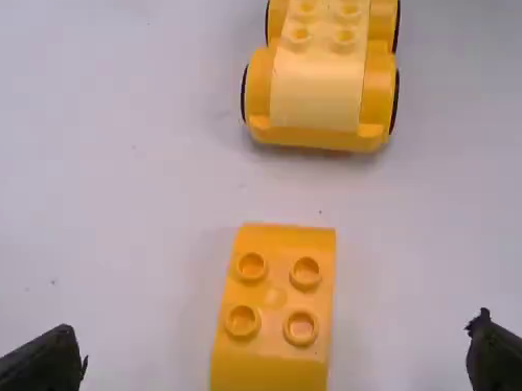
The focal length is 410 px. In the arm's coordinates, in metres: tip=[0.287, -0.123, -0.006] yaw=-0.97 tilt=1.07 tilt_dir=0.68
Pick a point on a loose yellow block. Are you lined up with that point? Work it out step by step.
Loose yellow block: at (269, 383)
Where the gripper would land if lowered straight down: (283, 361)
Gap right in the picture ≈ -0.003 m
Gap up in the picture ≈ -0.005 m
Picture right, in the arm's axes = (cos(yaw), sin(yaw)) = (cos(-0.97), sin(-0.97)) = (0.565, -0.825)
Picture up, in the arm's axes = (-sin(yaw), cos(yaw)) = (0.825, 0.565)
Move = gap right × picture right + gap up × picture up = -0.003 × (0.565, -0.825) + (-0.005) × (0.825, 0.565) = (-0.006, 0.000) m
Target = tip + move = (0.287, -0.123) + (-0.006, 0.000) = (0.281, -0.123) m
Length of the move = √((-0.006)² + 0.000²) = 0.006 m
Lined up (within 0.02 m)? 0.006 < 0.02, so yes
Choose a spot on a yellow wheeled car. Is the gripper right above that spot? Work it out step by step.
Yellow wheeled car: at (316, 89)
Where the gripper would land if lowered straight down: (283, 361)
Gap right in the picture ≈ 0.016 m
Gap up in the picture ≈ 0.086 m
Picture right, in the arm's axes = (cos(yaw), sin(yaw)) = (cos(-0.97), sin(-0.97)) = (0.565, -0.825)
Picture up, in the arm's axes = (-sin(yaw), cos(yaw)) = (0.825, 0.565)
Move = gap right × picture right + gap up × picture up = 0.016 × (0.565, -0.825) + 0.086 × (0.825, 0.565) = (0.080, 0.035) m
Target = tip + move = (0.287, -0.123) + (0.080, 0.035) = (0.367, -0.088) m
Length of the move = √(0.080² + 0.035²) = 0.087 m
Lined up (within 0.02 m)? 0.087 ≥ 0.02, so no
